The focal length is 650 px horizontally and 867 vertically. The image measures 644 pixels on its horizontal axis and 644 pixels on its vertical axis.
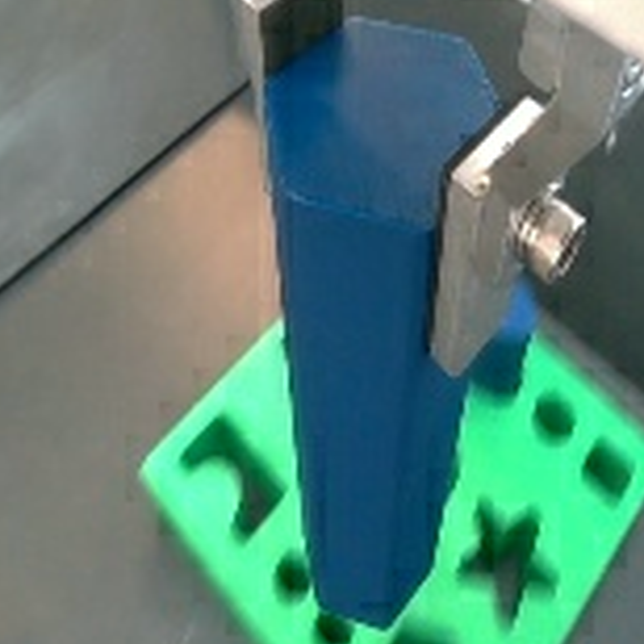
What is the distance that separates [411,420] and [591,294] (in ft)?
1.19

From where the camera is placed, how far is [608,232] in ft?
1.45

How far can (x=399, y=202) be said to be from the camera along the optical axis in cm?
12.2

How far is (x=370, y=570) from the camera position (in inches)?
7.78

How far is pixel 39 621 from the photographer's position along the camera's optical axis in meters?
0.40

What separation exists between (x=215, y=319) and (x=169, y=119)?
16.6 cm

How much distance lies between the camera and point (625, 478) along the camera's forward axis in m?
0.40

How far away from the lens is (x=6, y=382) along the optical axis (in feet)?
1.59

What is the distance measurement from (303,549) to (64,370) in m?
0.23

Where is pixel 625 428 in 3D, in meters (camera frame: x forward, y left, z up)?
(0.400, -0.191, -0.050)

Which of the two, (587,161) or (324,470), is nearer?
(324,470)

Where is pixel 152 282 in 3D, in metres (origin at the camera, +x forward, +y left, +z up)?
(0.524, 0.134, 0.023)

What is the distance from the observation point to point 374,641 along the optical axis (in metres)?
0.34

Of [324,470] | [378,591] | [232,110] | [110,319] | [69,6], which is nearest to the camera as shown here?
[324,470]

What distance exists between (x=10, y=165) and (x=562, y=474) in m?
0.45

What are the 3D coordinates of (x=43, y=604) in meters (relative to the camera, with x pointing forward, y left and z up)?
(0.408, 0.174, -0.133)

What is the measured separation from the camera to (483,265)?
12.1 centimetres

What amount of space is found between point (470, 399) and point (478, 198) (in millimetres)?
310

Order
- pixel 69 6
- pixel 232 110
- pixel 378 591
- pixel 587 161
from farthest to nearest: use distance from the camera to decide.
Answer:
pixel 232 110 > pixel 69 6 > pixel 587 161 > pixel 378 591

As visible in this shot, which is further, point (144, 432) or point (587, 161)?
point (144, 432)

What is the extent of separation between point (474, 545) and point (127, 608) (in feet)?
0.71

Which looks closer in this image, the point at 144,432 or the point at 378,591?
the point at 378,591

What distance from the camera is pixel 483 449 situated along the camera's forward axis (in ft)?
1.29
